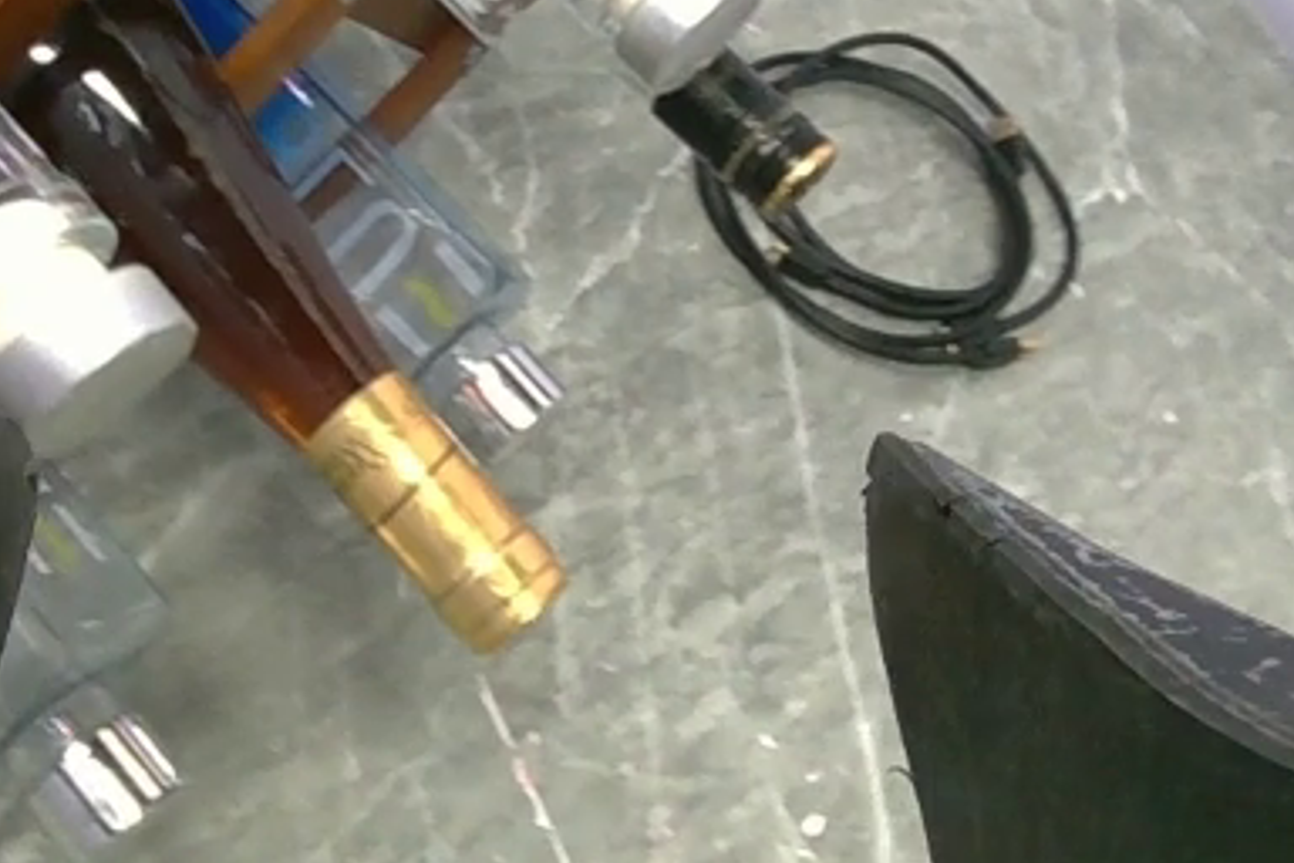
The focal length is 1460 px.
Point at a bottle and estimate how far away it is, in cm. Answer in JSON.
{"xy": [122, 99], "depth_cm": 33.8}
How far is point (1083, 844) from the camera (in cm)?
9.4
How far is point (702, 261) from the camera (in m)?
0.585
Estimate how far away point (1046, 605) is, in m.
0.101
